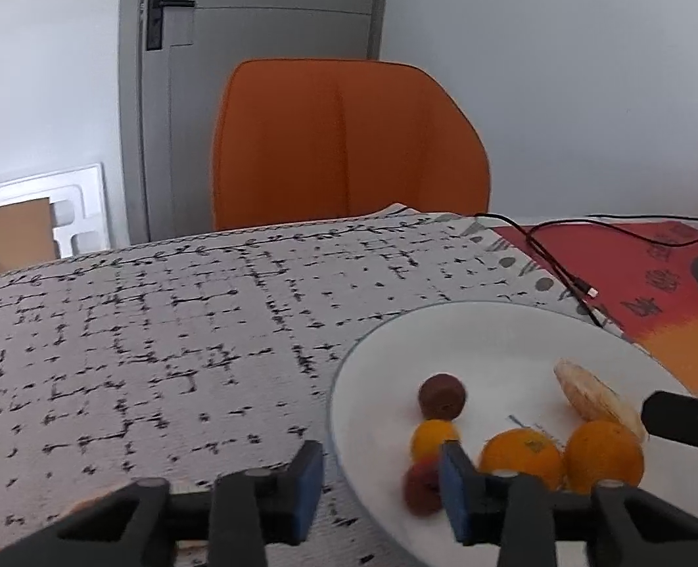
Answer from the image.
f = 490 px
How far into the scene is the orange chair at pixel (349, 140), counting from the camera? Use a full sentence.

From the viewpoint of this photo, the orange chair at pixel (349, 140) is 29.5 in away.

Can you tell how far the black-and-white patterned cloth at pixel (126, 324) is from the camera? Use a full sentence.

The distance from the camera to the black-and-white patterned cloth at pixel (126, 324) is 12.0 in.

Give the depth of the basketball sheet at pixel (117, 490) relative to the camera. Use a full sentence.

I can't tell, because I don't see any basketball sheet.

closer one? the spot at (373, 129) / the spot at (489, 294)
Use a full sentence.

Between the spot at (373, 129) and the spot at (489, 294), the one more in the foreground is the spot at (489, 294).

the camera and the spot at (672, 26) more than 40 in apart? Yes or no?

No

